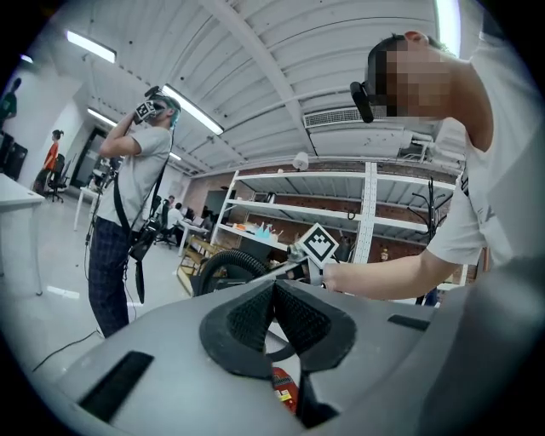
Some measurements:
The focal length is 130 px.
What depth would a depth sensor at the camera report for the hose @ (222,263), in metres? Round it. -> 0.3 m
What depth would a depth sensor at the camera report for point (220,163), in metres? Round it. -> 4.1 m
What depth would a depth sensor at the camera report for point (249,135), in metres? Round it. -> 2.5 m
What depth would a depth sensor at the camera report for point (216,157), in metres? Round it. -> 3.7 m
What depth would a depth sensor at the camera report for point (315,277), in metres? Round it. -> 0.2 m
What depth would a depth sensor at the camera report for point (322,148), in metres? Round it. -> 1.8 m
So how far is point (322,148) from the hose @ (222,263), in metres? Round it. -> 2.2 m
